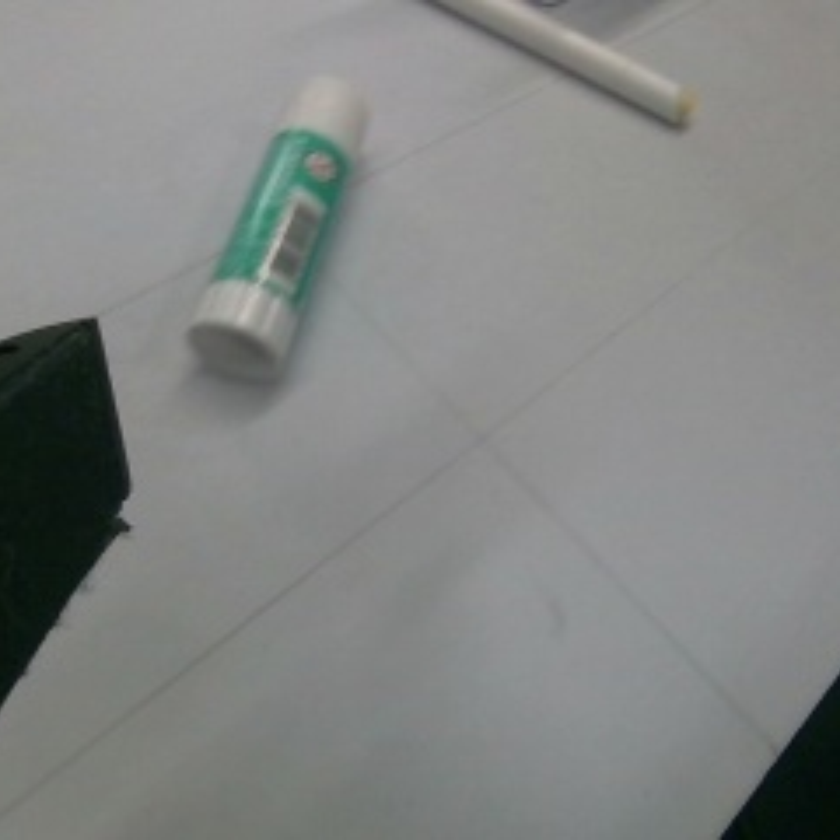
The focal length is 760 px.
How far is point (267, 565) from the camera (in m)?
0.18
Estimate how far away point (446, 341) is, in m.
0.22
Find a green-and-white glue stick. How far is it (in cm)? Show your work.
Pixel: (250, 306)
Opposite edges: (243, 213), (322, 242)
Size in pixels = sqrt((322 - 243)**2 + (242 - 213)**2) = 84 px
Physical size ~ 2.2 cm
Depth = focal length * physical size / size in pixels = 760 * 2.2 / 84 = 19.9 cm
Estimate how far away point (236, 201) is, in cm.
23.3
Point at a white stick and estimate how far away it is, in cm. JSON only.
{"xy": [561, 36], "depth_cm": 28.5}
